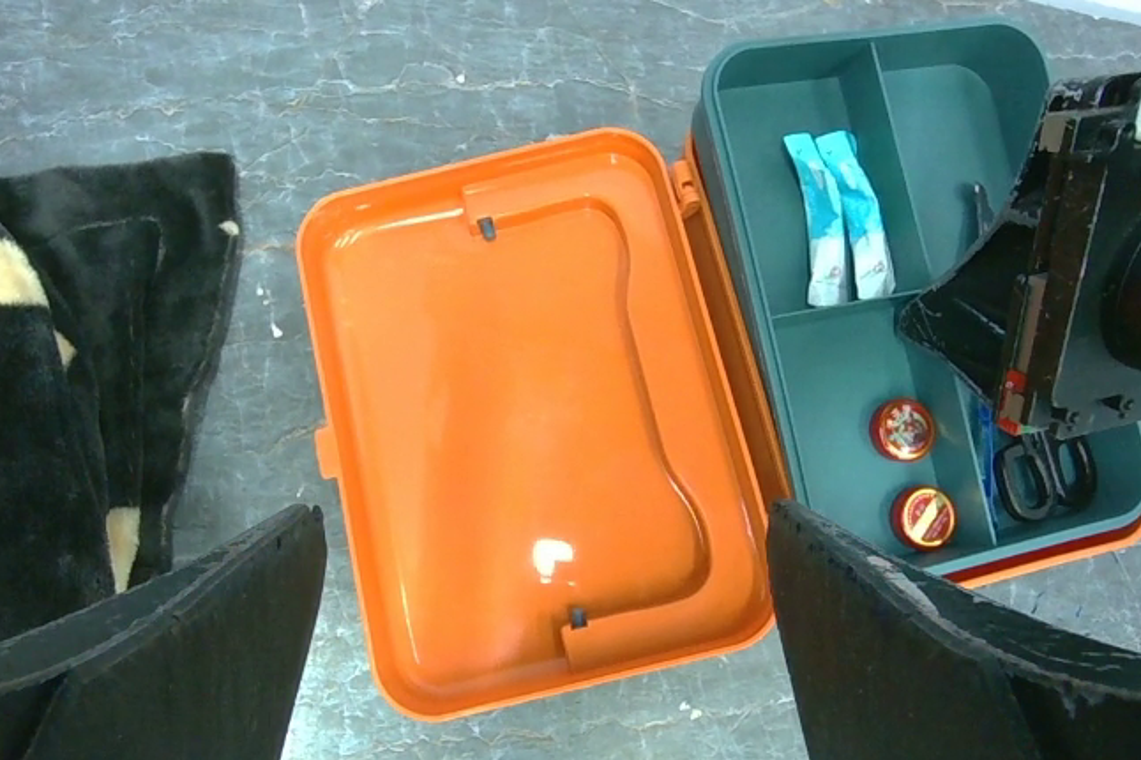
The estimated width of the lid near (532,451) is 6.4 inches.
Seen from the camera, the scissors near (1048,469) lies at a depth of 12.3 inches.
